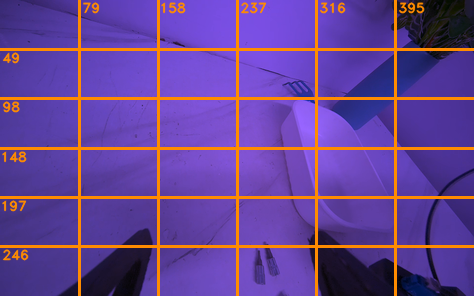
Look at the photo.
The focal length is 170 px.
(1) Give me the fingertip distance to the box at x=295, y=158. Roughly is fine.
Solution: 23cm
